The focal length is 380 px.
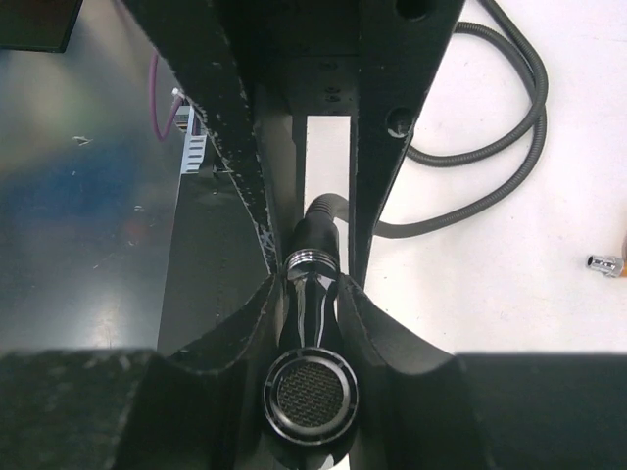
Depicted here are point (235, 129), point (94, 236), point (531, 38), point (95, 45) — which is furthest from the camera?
point (95, 45)

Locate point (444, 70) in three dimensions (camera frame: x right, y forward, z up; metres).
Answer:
(0.178, 0.520, 0.231)

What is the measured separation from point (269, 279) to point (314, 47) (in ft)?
0.258

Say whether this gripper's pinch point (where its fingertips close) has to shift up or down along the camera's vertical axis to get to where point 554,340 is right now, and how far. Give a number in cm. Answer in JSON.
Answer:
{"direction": "down", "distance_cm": 9.2}

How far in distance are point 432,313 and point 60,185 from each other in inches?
20.06

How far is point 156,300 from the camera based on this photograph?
0.455m

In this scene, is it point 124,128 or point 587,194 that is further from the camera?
point 124,128

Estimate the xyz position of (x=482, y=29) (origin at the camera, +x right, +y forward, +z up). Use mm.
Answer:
(232, 523, 290)

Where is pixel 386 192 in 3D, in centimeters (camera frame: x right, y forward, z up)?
(2.3, 12.5, 1.5)

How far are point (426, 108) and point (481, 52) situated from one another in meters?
0.119

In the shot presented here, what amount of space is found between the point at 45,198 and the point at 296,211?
49.8cm

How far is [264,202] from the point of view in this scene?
0.428 ft

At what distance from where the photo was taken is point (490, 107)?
1.635ft

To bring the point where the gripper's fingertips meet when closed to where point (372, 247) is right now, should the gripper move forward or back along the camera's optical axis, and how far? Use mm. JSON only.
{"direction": "forward", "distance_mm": 309}

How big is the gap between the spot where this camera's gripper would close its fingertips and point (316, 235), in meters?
0.020

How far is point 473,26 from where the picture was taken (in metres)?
0.525

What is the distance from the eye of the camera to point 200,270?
46.1cm

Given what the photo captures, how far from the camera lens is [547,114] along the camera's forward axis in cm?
48.9

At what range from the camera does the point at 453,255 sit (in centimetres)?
44.7

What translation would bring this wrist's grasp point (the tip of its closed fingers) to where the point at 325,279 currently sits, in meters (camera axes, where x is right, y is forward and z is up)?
(0.005, -0.016, 0.004)

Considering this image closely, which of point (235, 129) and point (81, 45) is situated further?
point (81, 45)

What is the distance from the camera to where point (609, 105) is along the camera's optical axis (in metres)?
0.486

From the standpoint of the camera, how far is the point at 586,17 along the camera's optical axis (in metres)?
0.527

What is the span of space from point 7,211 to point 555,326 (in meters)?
0.696

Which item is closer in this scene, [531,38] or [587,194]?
[587,194]

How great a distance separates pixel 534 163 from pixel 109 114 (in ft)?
1.884

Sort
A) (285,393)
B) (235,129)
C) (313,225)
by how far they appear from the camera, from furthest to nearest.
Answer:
(313,225), (235,129), (285,393)
